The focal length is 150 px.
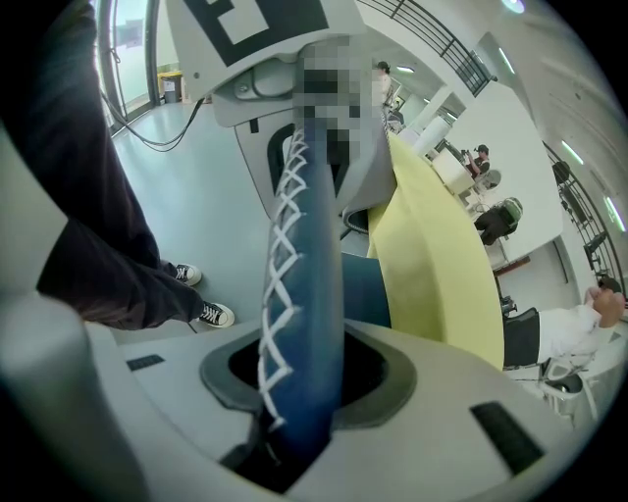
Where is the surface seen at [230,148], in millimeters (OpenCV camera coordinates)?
(-822, -968, 1240)

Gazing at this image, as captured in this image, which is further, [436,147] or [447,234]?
[436,147]

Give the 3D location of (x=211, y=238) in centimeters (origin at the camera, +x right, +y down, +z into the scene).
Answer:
(-61.2, -3.1, 80.9)

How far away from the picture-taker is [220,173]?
1.066 metres

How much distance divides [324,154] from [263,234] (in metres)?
0.919

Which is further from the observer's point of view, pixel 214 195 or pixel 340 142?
pixel 214 195

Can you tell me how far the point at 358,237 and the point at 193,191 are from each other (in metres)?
1.386

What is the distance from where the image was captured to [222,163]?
44.19 inches

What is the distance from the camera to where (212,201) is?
92.0 cm

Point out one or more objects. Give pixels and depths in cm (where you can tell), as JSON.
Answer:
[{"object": "backrest", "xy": [305, 285]}, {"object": "table", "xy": [432, 266], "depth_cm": 22.6}]

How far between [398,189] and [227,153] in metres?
1.534

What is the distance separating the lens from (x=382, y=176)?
0.406 metres

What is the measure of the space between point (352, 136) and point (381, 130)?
14.17 inches

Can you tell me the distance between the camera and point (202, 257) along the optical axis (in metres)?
0.745

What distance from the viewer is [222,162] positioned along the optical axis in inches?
44.33

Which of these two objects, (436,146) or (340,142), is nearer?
(340,142)

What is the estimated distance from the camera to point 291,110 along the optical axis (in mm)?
92

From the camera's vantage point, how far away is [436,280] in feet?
0.705
